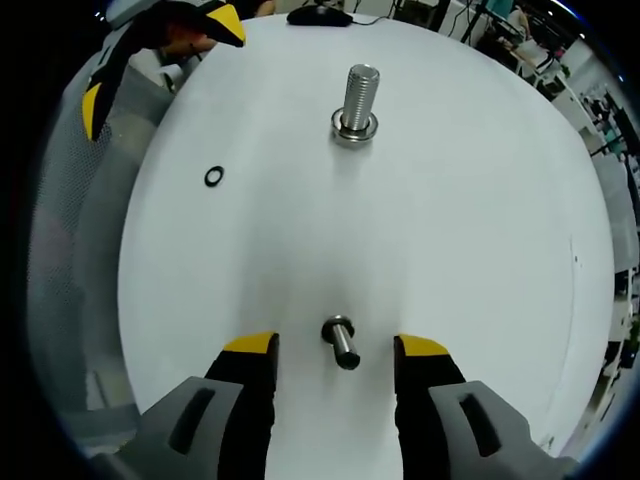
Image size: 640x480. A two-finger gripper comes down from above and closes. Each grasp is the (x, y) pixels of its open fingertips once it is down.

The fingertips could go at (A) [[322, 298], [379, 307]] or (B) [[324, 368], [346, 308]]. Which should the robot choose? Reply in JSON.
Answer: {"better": "B", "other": "slips"}

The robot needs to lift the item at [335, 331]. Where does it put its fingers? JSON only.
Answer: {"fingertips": [[334, 381], [347, 296]]}

